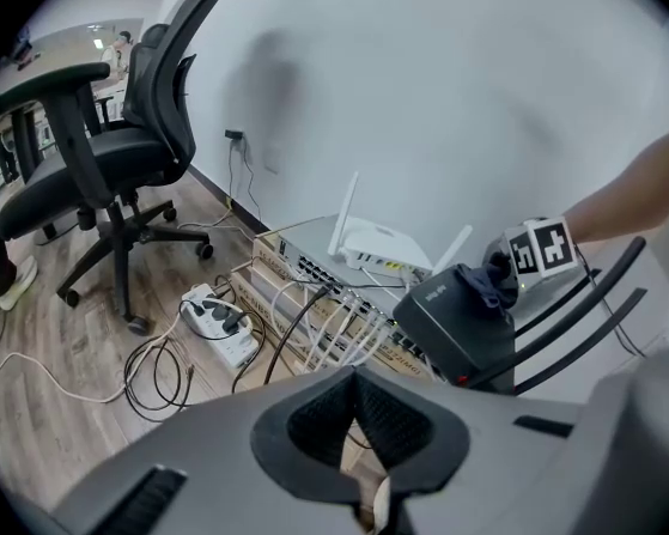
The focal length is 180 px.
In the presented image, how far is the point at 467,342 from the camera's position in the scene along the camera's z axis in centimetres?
15.9

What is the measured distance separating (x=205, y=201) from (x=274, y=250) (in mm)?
973

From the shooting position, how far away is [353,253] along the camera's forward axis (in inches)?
10.19

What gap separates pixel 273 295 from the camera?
0.358m

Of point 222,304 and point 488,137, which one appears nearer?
point 488,137

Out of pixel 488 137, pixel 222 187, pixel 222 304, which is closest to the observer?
pixel 488 137

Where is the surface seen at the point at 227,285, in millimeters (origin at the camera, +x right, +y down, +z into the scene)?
(-295, 47, 467)

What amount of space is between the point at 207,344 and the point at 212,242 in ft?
1.599

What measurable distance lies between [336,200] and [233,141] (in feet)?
2.046

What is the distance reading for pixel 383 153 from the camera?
388mm

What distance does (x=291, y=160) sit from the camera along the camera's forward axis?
1.827ft

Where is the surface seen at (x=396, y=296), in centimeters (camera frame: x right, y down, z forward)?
(9.2, 4.2, 25.4)

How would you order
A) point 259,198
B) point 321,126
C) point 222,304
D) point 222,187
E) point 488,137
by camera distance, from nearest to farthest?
point 488,137, point 222,304, point 321,126, point 259,198, point 222,187

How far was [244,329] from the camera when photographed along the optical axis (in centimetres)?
37.4

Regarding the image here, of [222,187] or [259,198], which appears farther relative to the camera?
[222,187]

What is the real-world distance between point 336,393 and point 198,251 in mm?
792

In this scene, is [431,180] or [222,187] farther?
[222,187]

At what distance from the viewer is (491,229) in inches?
12.18

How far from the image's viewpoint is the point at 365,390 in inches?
3.33

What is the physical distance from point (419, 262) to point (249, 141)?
2.588 ft

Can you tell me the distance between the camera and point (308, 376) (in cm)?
8.9

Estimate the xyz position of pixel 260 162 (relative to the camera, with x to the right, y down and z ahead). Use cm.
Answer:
(-29.8, -41.6, 64.7)

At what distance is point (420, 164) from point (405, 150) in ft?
0.162
